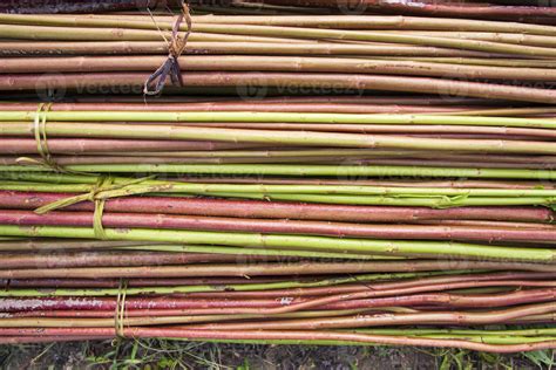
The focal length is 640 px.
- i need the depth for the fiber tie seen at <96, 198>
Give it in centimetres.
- 84.9 centimetres
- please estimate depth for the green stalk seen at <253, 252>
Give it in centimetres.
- 87.0 centimetres
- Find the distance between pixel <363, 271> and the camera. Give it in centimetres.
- 89.0 centimetres
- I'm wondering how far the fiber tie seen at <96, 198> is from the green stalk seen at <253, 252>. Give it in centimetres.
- 22.1 centimetres
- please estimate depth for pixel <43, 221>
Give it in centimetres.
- 85.1 centimetres
